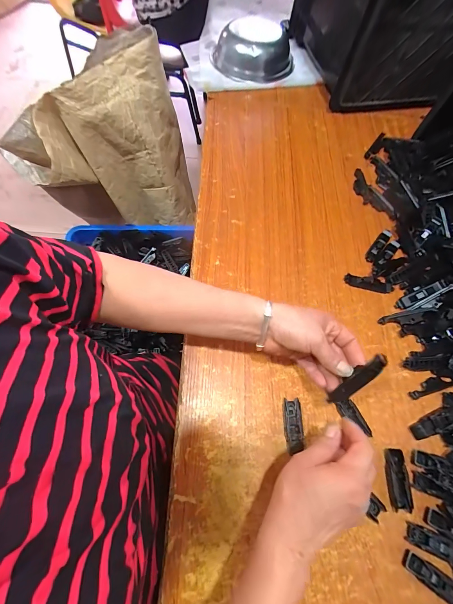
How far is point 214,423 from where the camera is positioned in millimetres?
366

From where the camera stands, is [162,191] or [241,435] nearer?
[241,435]

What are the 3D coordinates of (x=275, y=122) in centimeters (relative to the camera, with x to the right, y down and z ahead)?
(10.3, -37.8, 58.3)

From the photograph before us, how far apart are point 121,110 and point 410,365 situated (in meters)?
0.70

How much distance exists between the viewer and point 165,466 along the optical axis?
1.206ft

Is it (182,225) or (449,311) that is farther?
(182,225)

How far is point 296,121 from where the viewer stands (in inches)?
23.14

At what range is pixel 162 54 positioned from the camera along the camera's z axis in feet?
3.65

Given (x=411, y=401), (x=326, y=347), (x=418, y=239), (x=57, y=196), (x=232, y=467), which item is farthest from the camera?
(x=57, y=196)

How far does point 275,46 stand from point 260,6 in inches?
11.99

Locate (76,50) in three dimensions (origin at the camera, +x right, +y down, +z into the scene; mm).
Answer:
(-675, -1129, 1246)

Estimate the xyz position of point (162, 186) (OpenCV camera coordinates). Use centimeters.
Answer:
(-16.9, -30.5, 73.0)

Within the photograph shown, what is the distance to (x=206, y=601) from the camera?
0.30 metres

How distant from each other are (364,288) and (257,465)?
312 mm

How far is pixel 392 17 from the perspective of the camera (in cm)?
46.0

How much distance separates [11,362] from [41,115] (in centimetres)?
59.3

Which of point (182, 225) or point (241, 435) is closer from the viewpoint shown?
point (241, 435)

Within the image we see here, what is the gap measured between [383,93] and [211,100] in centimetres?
36.5

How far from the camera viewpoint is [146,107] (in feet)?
1.95

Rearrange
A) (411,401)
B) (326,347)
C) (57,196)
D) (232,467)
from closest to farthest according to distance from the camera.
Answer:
(326,347)
(232,467)
(411,401)
(57,196)

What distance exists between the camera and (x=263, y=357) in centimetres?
40.5

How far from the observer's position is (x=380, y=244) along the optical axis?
1.571ft

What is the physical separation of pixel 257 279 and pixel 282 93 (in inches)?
18.84
